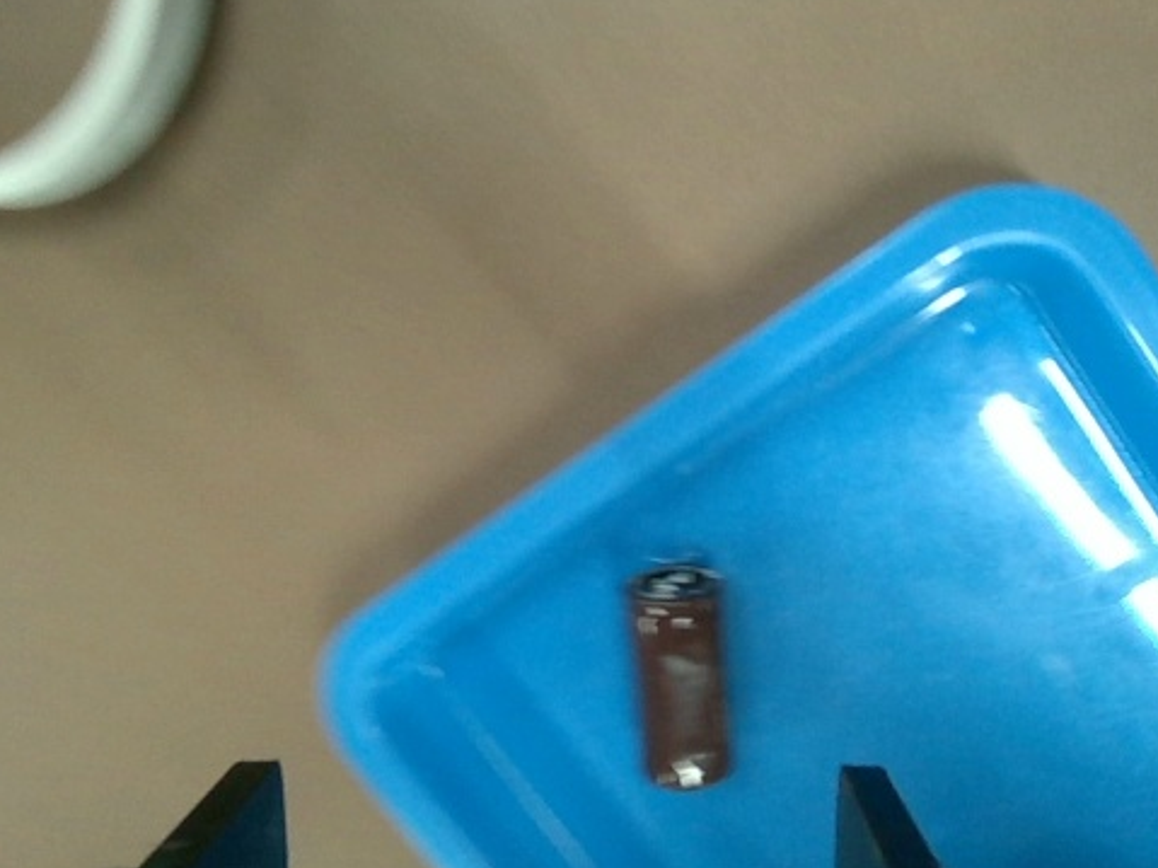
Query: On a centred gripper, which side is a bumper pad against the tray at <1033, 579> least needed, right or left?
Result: left
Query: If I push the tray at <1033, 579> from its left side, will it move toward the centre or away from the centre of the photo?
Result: away from the centre
